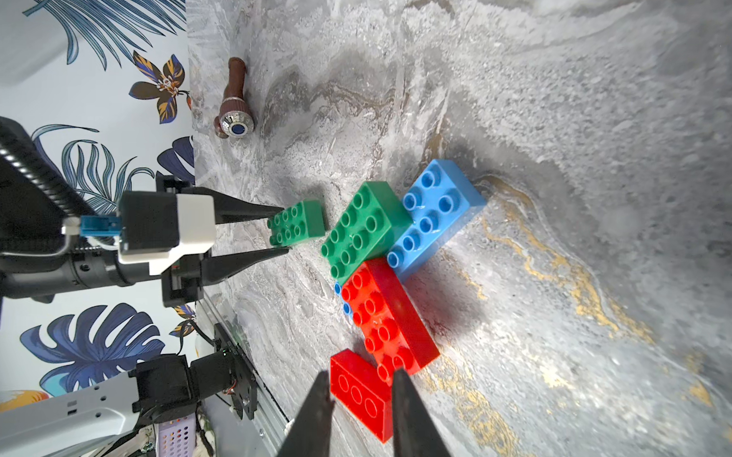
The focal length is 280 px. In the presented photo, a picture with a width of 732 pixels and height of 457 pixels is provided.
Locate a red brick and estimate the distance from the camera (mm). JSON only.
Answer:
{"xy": [387, 316], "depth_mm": 159}

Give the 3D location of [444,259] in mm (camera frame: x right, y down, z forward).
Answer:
(48, 18, 173)

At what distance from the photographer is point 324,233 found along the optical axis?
0.850 ft

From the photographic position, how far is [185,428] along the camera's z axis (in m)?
0.72

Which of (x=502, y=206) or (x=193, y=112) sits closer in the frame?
(x=502, y=206)

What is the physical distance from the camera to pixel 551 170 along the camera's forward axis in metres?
0.13

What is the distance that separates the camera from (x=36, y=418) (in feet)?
1.10

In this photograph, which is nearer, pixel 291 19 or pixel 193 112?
pixel 291 19

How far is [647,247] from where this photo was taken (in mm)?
108

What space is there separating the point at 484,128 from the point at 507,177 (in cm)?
2.7

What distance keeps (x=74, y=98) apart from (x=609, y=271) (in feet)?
2.67

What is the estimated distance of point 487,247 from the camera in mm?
153

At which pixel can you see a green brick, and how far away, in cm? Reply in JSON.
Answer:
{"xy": [361, 230], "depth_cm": 16.9}

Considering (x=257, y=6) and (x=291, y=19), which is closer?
(x=291, y=19)

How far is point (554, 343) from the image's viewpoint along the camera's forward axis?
5.27 inches

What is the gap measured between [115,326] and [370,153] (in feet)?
2.52

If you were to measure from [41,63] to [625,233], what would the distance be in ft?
2.73

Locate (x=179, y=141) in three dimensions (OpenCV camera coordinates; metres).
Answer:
(-0.431, -0.187, 0.644)

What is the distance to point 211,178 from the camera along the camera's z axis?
1.712 feet
